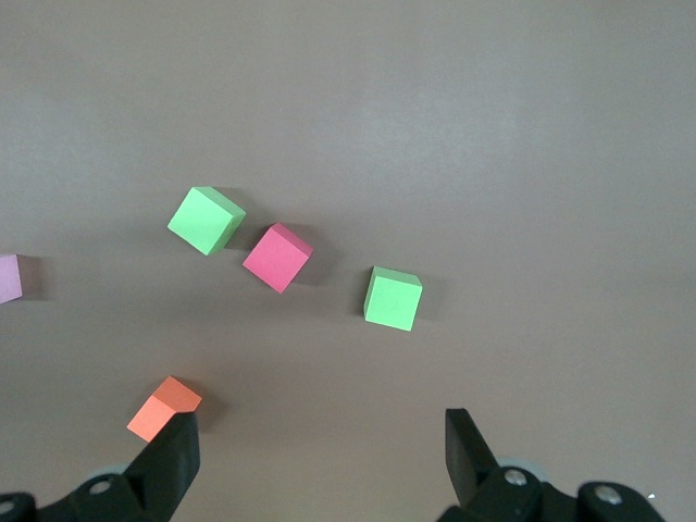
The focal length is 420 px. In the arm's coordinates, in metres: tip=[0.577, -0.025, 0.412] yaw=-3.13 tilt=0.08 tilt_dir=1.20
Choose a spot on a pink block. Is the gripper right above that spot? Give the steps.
Pink block: at (278, 256)
Going straight down, the gripper lands at: (348, 249)
Offset right in the picture ≈ -0.083 m
Offset up in the picture ≈ 0.004 m
Picture right, in the arm's axes = (cos(yaw), sin(yaw)) = (cos(-3.13), sin(-3.13)) = (-1.000, -0.012)
Picture up, in the arm's axes = (-sin(yaw), cos(yaw)) = (0.012, -1.000)
Move = offset right × picture right + offset up × picture up = -0.083 × (-1.000, -0.012) + 0.004 × (0.012, -1.000) = (0.083, -0.003) m
New position = tip + move = (0.577, -0.025) + (0.083, -0.003) = (0.660, -0.028) m
Distance to move = √(0.083² + (-0.003)²) = 0.083 m
Lined up (within 0.02 m)? 0.083 ≥ 0.02, so no
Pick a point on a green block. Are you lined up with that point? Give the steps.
Green block: at (207, 220)
Going straight down, the gripper lands at: (348, 249)
Offset right in the picture ≈ -0.166 m
Offset up in the picture ≈ 0.048 m
Picture right, in the arm's axes = (cos(yaw), sin(yaw)) = (cos(-3.13), sin(-3.13)) = (-1.000, -0.012)
Picture up, in the arm's axes = (-sin(yaw), cos(yaw)) = (0.012, -1.000)
Move = offset right × picture right + offset up × picture up = -0.166 × (-1.000, -0.012) + 0.048 × (0.012, -1.000) = (0.167, -0.046) m
New position = tip + move = (0.577, -0.025) + (0.167, -0.046) = (0.744, -0.071) m
Distance to move = √(0.167² + (-0.046)²) = 0.173 m
Lined up (within 0.02 m)? 0.173 ≥ 0.02, so no
